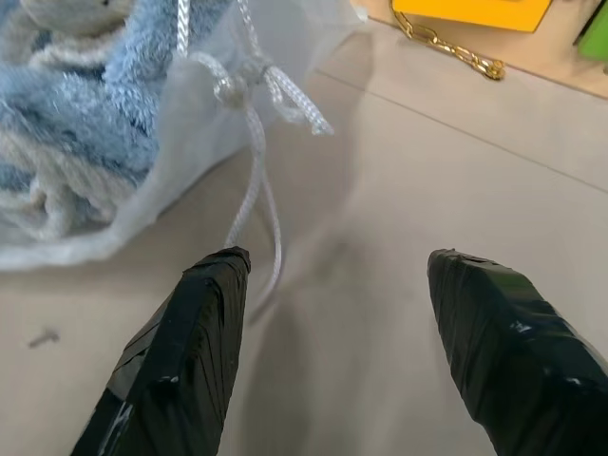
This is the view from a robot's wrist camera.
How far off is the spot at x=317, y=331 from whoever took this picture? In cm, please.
12.1 cm.
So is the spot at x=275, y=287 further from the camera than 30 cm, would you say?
No.
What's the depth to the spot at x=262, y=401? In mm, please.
105 mm.
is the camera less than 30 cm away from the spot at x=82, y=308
Yes.
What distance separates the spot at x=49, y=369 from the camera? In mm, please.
109 mm.
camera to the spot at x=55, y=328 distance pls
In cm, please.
11.6 cm.
